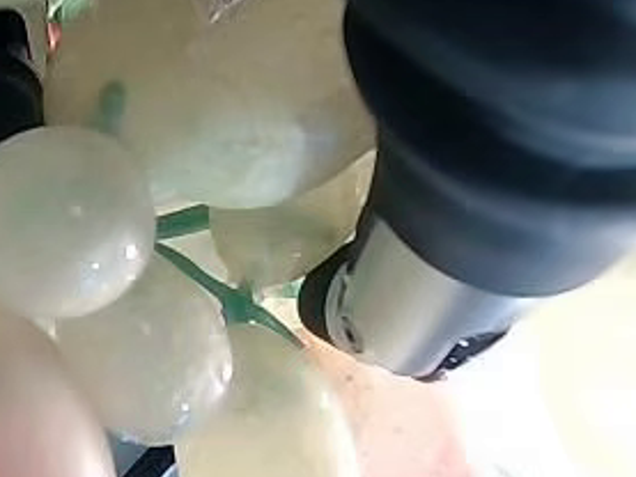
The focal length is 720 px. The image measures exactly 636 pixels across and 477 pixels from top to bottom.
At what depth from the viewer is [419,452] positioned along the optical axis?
0.132 metres

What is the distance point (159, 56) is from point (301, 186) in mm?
25

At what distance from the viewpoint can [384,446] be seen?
0.132 metres

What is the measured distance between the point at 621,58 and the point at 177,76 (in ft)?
0.173

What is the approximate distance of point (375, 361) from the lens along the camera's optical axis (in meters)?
0.103

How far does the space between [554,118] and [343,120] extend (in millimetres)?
33

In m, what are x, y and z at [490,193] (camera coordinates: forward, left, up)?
(0.066, -0.014, 0.004)

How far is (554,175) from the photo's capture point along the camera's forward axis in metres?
0.064

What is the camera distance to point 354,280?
9.5cm

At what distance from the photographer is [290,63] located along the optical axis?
86 millimetres

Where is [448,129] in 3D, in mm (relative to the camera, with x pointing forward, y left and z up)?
(64, -11, 9)

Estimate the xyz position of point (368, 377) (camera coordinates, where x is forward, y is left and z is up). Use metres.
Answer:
(0.126, -0.008, -0.024)

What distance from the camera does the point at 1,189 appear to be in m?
0.077

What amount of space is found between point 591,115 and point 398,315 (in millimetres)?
40

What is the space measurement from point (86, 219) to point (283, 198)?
2.7 centimetres

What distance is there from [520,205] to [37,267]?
0.165 ft

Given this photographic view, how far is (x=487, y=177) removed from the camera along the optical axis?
0.065 meters

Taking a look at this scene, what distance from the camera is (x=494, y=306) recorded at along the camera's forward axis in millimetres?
84
